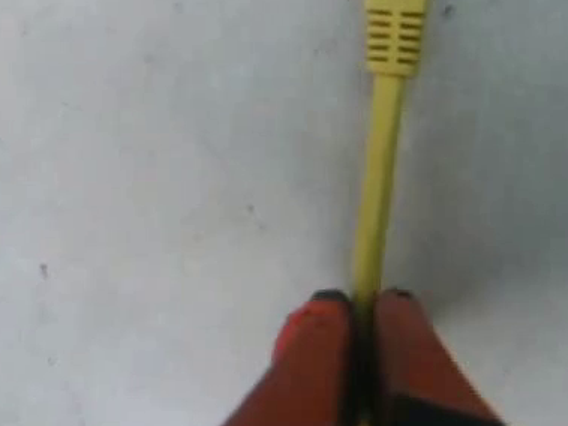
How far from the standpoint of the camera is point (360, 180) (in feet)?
0.438

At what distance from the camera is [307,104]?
0.134 meters

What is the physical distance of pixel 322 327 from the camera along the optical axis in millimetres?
102

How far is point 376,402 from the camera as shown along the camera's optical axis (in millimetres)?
100

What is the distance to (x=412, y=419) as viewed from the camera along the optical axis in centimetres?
8.1

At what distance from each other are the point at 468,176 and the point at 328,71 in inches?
1.26

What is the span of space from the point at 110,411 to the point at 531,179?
0.283 ft

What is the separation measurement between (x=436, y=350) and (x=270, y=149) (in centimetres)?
5.4

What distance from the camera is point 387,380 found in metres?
0.090

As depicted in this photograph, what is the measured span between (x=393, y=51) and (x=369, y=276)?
0.118 ft

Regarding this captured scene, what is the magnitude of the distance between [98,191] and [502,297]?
0.249 feet

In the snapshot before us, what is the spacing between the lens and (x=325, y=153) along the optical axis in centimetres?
13.4

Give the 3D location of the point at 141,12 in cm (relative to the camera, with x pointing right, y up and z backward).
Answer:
(-2.6, 3.7, -13.7)

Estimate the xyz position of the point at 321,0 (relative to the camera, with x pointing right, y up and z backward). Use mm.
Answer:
(7, 39, -133)

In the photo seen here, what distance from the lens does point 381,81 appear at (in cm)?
11.7

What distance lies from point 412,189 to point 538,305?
1.20 inches

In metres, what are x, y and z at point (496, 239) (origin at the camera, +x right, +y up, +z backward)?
(0.038, -0.005, -0.131)

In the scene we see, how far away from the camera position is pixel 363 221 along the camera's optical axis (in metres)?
0.119
